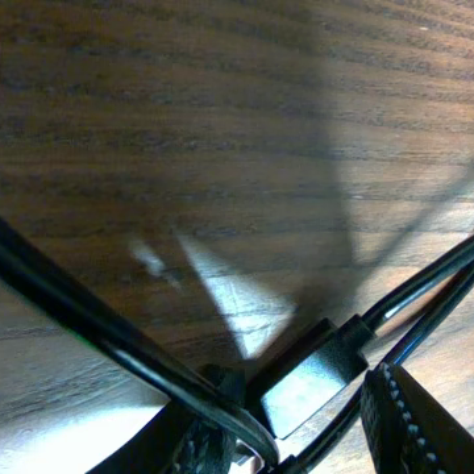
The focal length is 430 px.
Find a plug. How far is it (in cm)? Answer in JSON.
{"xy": [303, 379], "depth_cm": 9.7}
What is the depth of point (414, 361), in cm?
12.8
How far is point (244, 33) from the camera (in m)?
0.067
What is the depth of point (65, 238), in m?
0.068
